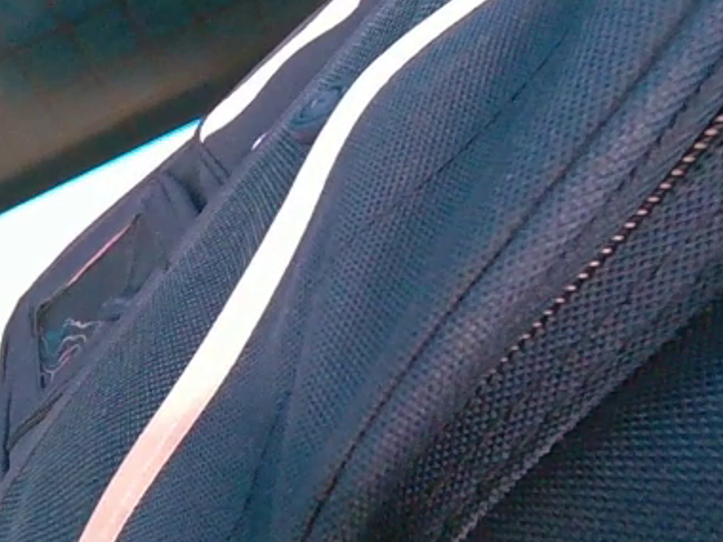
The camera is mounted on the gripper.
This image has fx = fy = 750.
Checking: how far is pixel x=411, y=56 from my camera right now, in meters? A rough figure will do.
roughly 0.12 meters

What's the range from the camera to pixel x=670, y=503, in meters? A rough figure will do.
roughly 0.08 meters

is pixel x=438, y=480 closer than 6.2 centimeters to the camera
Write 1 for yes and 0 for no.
0

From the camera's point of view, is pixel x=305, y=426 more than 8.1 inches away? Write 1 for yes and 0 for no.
0

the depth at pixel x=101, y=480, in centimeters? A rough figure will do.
roughly 12 centimeters

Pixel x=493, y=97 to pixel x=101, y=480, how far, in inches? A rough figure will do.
roughly 3 inches

